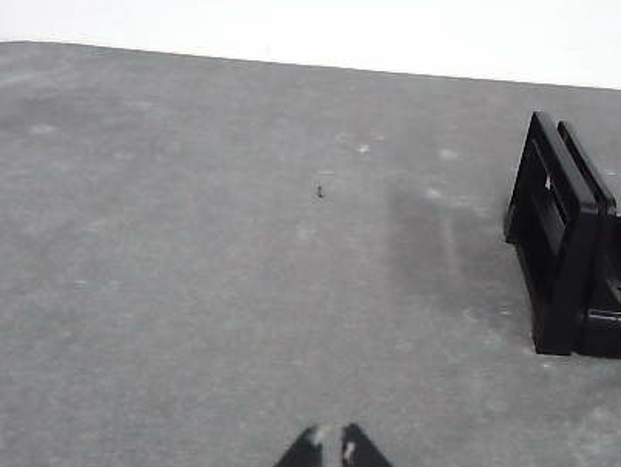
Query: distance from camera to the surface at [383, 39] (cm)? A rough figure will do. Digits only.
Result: 70
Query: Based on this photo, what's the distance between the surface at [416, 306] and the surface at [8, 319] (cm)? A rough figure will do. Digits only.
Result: 20
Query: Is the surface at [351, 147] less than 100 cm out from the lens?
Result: Yes
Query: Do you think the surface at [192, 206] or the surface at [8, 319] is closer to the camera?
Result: surface at [8, 319]
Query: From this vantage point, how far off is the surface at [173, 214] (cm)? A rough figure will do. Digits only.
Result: 43
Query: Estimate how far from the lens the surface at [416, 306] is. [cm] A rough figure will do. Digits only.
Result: 36
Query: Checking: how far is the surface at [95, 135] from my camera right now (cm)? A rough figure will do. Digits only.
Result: 53
